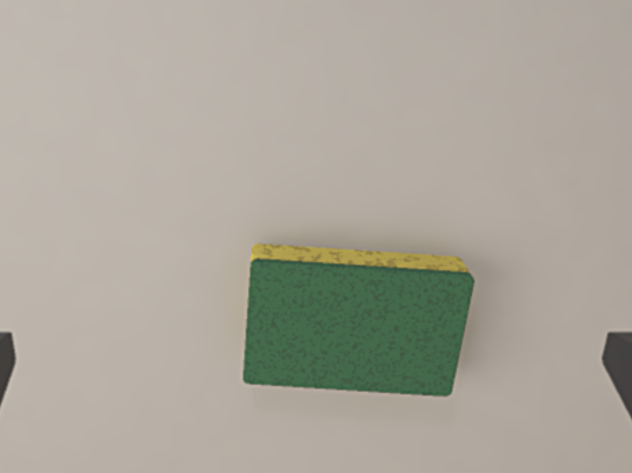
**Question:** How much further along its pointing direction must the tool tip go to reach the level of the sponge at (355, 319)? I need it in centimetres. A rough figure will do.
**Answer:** 18

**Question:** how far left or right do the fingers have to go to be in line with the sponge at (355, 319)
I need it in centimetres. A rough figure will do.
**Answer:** 4 right

